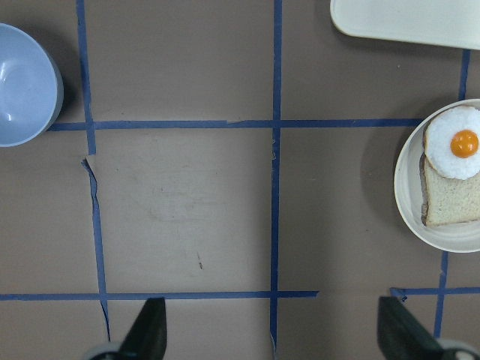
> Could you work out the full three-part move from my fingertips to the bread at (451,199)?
Right by 25.8cm / up by 0.1cm / forward by 29.6cm.
